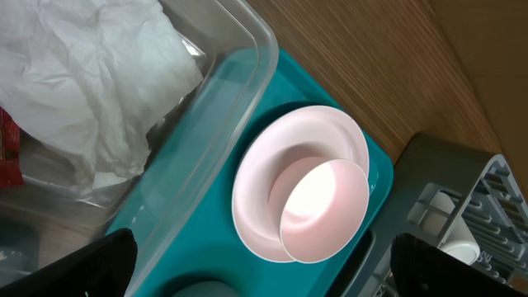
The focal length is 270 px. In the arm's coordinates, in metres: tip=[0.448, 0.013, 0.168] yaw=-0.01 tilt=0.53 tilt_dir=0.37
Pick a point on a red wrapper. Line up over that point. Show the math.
Red wrapper: pixel (13, 169)
Spot straight below the gripper: (206, 180)
Offset right in the picture ≈ -0.100 m
Offset up in the picture ≈ 0.003 m
Picture right, in the arm's axes = (cos(yaw), sin(yaw)) = (cos(-0.01), sin(-0.01)) = (1.000, -0.010)
Picture up, in the arm's axes = (-sin(yaw), cos(yaw)) = (0.010, 1.000)
Move = offset right · picture right + offset up · picture up = -0.100 · (1.000, -0.010) + 0.003 · (0.010, 1.000) = (-0.100, 0.004) m
New position = tip + move = (0.448, 0.013) + (-0.100, 0.004) = (0.348, 0.017) m
Distance to move = √((-0.100)² + 0.004²) = 0.100 m
Lined up already (within 0.02 m)? 0.100 ≥ 0.02, so no
